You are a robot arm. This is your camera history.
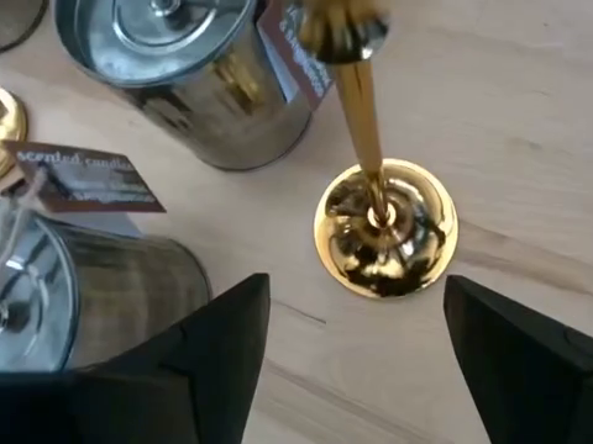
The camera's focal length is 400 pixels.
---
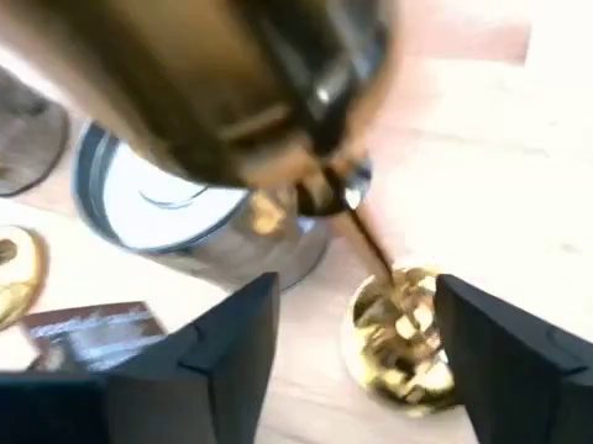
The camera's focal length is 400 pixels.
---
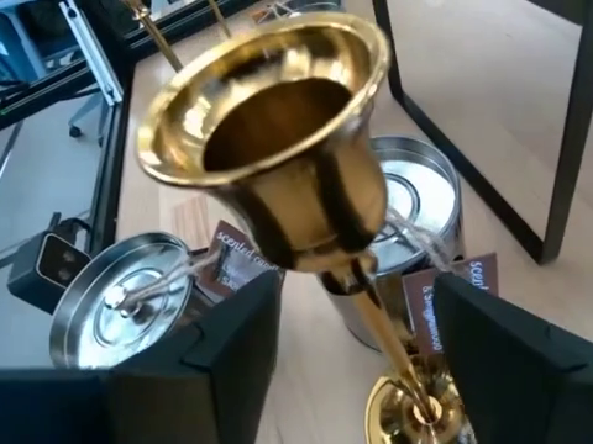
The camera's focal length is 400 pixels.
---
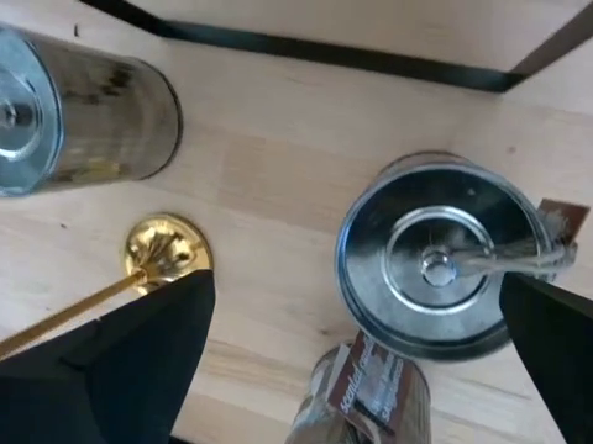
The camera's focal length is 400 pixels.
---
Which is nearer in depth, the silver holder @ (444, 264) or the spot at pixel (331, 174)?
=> the silver holder @ (444, 264)
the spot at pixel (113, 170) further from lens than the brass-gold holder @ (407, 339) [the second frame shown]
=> no
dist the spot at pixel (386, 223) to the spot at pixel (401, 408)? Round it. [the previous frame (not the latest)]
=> ~9 centimeters
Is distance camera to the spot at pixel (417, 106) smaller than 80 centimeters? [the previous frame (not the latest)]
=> yes
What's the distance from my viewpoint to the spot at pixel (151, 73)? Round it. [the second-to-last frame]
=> ~58 centimeters
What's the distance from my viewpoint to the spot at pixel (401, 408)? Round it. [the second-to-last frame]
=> ~19 centimeters
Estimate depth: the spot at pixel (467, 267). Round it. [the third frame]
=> ~14 centimeters
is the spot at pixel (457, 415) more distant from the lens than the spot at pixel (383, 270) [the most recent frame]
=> yes
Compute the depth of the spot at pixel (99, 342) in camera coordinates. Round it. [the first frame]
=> ~13 centimeters
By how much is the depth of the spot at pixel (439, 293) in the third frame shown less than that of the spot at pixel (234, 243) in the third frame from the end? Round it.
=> 4 centimeters
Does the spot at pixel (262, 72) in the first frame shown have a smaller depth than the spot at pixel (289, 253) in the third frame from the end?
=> yes
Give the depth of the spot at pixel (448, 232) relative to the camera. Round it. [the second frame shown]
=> ~19 centimeters
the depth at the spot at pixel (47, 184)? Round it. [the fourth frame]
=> ~19 centimeters
